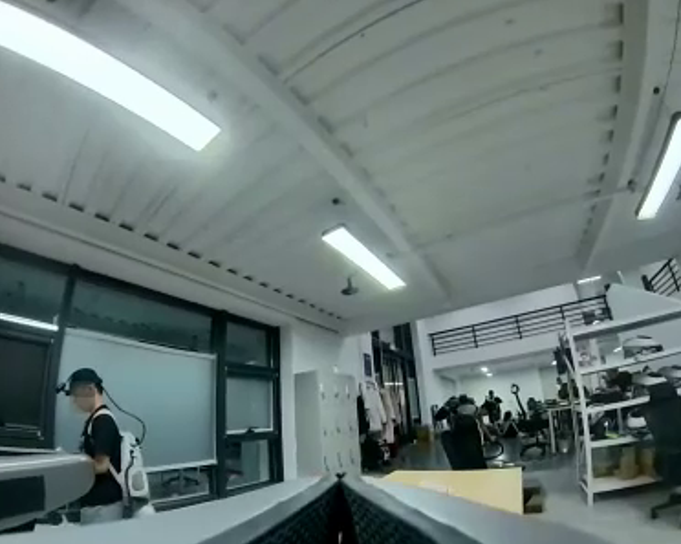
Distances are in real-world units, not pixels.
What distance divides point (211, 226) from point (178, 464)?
2334 millimetres

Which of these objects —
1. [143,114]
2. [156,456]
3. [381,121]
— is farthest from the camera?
[156,456]

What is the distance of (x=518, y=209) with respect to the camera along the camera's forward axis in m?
2.33

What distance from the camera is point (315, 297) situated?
3.83 meters

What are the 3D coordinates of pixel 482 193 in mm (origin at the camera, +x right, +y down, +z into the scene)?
(1148, -685, 2177)

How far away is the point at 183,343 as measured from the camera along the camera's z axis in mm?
2767

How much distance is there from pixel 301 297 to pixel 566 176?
3246mm

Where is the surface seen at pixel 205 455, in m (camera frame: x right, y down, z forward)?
(-1.478, 1.885, 2.361)

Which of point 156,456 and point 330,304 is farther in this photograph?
point 330,304

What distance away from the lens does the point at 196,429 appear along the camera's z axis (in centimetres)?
242.2

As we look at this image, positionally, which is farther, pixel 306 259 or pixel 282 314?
pixel 282 314

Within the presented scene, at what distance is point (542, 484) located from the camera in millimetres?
2217

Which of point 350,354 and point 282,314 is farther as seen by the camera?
point 350,354

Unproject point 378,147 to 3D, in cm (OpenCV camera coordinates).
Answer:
(24.0, -82.2, 181.4)

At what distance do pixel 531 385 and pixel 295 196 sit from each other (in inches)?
212.49

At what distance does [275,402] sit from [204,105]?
3269 mm

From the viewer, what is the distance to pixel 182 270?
8.364 feet

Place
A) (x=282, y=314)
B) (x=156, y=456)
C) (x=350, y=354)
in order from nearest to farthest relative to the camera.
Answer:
(x=156, y=456)
(x=282, y=314)
(x=350, y=354)

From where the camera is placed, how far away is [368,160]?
1.91 m

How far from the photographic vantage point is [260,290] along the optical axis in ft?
10.92

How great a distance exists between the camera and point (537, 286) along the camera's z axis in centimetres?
320.6

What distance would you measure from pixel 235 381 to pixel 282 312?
3.511 ft

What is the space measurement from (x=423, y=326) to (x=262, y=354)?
3387mm
